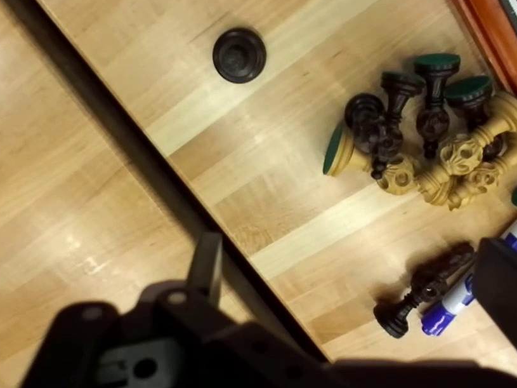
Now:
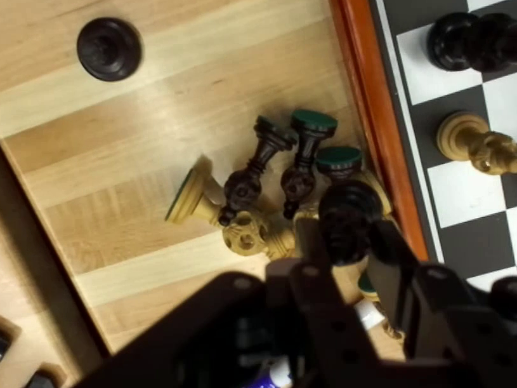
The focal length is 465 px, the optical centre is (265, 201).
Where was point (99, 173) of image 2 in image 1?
[252, 163]
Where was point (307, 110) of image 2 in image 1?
[425, 55]
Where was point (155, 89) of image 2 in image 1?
[285, 76]
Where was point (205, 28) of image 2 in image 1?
[316, 10]
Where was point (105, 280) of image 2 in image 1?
[276, 254]
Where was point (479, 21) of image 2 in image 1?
out of view
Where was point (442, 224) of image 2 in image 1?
out of view
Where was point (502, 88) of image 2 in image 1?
out of view
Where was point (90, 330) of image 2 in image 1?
[268, 302]
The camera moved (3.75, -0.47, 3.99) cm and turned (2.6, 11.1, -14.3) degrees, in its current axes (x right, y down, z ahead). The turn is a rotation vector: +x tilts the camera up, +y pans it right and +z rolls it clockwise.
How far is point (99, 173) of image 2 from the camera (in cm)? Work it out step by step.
Match in image 1: (252, 163)
Lens distortion: small
Corrected for the turn = (252, 163) rotated by (-2.6, -11.1, 14.3) degrees = (169, 170)
Disparity in x = 169 - 99 = 70 px
Pixels from centre = 169 - 265 = -96 px
Depth = (focal length * move right - pixels from centre * move ahead) / disparity = (465 * 3.75 - (-96) * 3.99) / 70 = (1743.75 - (-383.04)) / 70 = 2126.79 / 70 = 30.4 cm
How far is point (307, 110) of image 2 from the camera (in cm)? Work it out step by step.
Match in image 1: (425, 55)
Lens distortion: small
Corrected for the turn = (425, 55) rotated by (-2.6, -11.1, 14.3) degrees = (355, 115)
Disparity in x = 355 - 307 = 48 px
Pixels from centre = 355 - 265 = 90 px
Depth = (focal length * move right - pixels from centre * move ahead) / disparity = (465 * 3.75 - 90 * 3.99) / 48 = (1743.75 - 359.1) / 48 = 1384.65 / 48 = 28.8 cm
